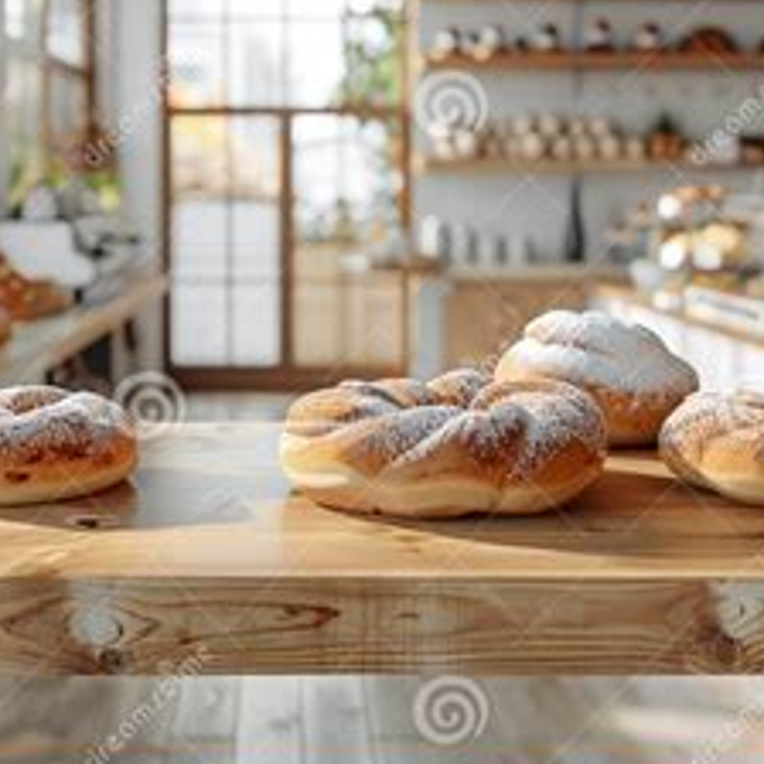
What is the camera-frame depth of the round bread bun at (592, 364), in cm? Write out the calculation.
Opposite edges: (527, 322), (672, 411)
Real size across the view ≈ 15.0 cm
Size in pixels = √((672 − 527)² + (411 − 322)²) = 170 px
Focal length ≈ 1570 px
Distance = focal length × real size ÷ size in pixels = 1570 × 15.0 ÷ 170 = 138.5 cm
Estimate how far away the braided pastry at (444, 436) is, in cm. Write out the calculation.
Opposite edges: (279, 452), (606, 436)
Real size across the view ≈ 23.6 cm
Size in pixels = √((606 − 279)² + (452 − 436)²) = 327 px
Distance = focal length × real size ÷ size in pixels = 1570 × 23.6 ÷ 327 = 113.3 cm
